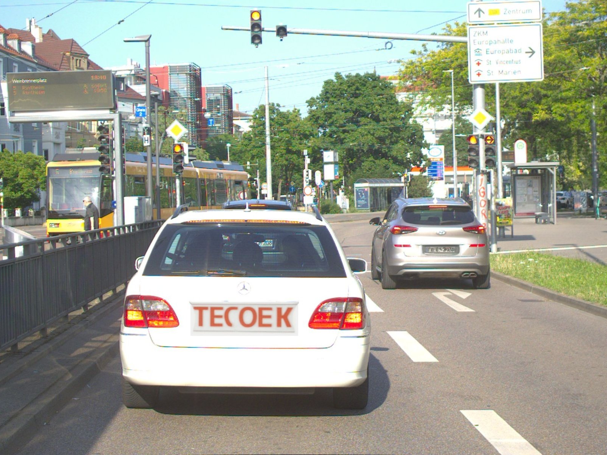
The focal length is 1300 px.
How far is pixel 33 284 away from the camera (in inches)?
462

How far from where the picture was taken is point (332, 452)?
8112 millimetres

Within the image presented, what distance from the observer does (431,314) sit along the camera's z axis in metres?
18.3

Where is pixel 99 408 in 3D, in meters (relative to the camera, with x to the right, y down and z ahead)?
(-1.53, 1.36, 9.76)

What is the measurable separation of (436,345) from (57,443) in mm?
6756

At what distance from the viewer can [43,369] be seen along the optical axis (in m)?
11.0

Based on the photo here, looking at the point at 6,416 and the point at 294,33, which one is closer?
the point at 6,416

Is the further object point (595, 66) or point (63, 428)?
point (595, 66)

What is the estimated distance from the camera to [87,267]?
15020 mm

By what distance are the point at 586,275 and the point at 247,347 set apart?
51.6ft

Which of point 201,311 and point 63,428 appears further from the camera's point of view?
point 63,428

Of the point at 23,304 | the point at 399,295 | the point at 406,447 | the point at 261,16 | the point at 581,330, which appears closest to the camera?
the point at 406,447

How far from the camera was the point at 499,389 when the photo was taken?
1098 cm

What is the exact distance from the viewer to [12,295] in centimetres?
1082

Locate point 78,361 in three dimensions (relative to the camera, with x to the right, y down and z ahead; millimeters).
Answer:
(-1987, 1183, 11478)

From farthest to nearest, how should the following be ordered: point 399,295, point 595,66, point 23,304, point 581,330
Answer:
point 595,66, point 399,295, point 581,330, point 23,304

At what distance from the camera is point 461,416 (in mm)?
9512

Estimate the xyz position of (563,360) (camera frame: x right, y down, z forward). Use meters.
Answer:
(2.58, 1.31, 12.92)

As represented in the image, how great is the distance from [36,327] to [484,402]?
418 cm

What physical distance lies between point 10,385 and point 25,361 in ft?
4.38

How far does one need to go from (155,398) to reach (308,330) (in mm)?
1406

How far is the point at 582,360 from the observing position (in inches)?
510

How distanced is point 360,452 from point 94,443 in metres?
1.70
